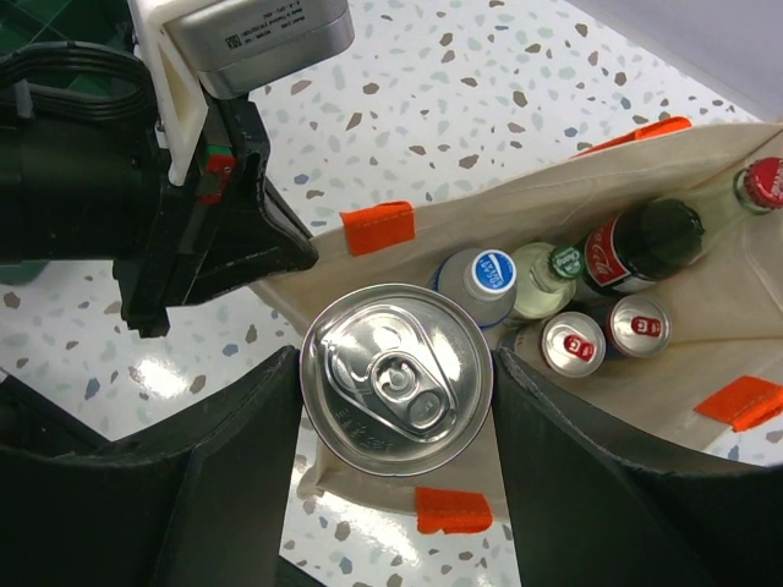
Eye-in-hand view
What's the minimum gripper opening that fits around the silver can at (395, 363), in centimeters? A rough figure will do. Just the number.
5
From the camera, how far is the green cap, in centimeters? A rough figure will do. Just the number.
36
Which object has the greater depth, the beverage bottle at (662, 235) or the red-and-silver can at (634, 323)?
red-and-silver can
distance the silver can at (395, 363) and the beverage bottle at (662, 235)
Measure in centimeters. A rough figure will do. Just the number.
27
